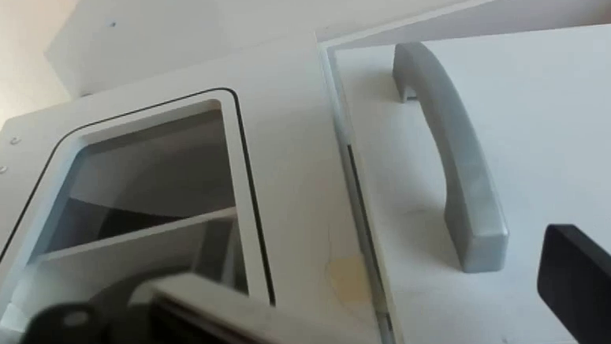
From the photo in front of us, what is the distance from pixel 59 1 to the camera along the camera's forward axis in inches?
17.72

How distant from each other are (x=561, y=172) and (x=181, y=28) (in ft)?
1.108

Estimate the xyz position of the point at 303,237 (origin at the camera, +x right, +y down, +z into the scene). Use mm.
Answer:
(-1, 31, 281)

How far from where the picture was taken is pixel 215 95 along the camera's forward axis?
1.296ft

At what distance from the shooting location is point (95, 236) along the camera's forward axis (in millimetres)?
398

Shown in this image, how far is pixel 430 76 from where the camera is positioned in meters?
0.237

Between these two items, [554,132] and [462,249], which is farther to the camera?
[554,132]

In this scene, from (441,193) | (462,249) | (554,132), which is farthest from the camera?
(554,132)

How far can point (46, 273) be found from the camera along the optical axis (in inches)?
13.40

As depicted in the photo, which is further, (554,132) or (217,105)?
(217,105)

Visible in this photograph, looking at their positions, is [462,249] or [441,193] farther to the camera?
[441,193]

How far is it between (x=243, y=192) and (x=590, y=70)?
0.597ft

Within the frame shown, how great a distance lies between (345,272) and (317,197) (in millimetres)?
52

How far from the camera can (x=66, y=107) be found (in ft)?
1.449

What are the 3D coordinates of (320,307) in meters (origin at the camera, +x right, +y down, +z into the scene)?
(0.006, 0.058, 0.249)

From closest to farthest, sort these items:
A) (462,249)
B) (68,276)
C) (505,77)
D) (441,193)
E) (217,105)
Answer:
1. (462,249)
2. (441,193)
3. (505,77)
4. (68,276)
5. (217,105)

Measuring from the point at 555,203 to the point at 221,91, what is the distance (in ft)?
0.798

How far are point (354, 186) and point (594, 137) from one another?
11.0 centimetres

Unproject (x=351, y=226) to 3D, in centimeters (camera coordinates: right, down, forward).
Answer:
(2.2, 2.6, 27.8)

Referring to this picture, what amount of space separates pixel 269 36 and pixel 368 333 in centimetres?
31.2

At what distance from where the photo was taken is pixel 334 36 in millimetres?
487

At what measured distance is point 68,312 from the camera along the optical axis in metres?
0.102

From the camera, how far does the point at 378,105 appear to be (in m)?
0.272
